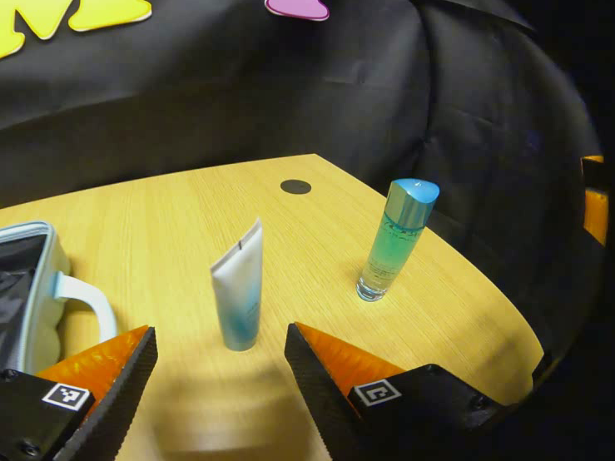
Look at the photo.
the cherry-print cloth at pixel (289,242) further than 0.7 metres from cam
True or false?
Not visible.
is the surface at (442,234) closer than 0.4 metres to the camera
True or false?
False.
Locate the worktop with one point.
(192,208)
